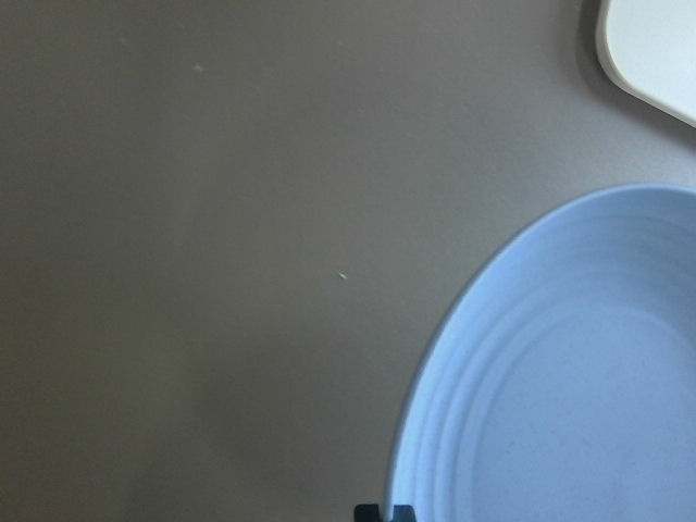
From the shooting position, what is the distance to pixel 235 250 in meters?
0.24

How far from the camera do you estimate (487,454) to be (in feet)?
0.61

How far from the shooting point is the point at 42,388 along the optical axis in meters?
0.21

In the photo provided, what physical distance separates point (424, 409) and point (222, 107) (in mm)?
161

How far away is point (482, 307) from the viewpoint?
0.18 m

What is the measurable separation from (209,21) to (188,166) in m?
0.07

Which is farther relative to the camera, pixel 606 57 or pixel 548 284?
pixel 606 57

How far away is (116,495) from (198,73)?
18.9 cm

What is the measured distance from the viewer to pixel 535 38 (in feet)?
0.99

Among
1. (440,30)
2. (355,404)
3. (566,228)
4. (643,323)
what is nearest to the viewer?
(566,228)

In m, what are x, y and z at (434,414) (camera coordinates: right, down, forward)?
(0.030, 0.052, 0.175)

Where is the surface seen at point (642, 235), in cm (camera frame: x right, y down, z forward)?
(11.4, -1.1, 19.6)

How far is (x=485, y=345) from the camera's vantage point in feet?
0.60

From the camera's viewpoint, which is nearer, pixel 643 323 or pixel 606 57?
pixel 643 323

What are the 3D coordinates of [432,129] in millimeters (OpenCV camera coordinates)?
(45, -73, 274)

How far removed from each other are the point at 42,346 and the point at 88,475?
5.8 cm

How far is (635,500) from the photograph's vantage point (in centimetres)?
20.0

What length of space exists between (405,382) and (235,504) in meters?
0.10

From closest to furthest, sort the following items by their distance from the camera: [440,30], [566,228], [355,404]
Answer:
[566,228], [355,404], [440,30]

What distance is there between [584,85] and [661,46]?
70mm

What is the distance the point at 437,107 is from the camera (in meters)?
0.28

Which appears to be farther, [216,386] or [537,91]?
[537,91]

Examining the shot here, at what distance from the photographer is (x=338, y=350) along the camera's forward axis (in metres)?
0.25
